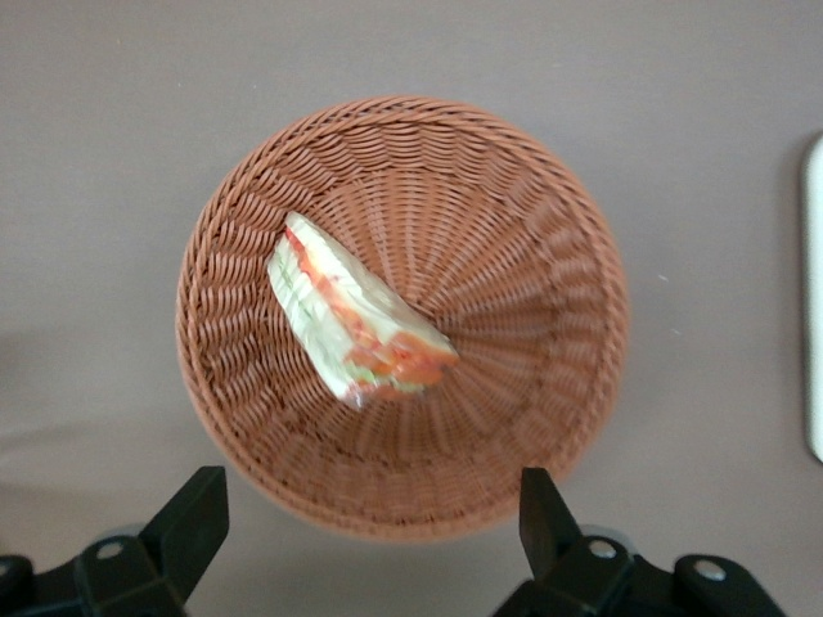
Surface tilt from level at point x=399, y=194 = 1°
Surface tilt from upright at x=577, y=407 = 35°
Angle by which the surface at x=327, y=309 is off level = 52°
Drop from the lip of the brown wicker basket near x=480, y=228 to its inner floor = 1.8 inches
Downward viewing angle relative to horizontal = 82°
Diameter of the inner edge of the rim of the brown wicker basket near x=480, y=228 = 10.8 inches
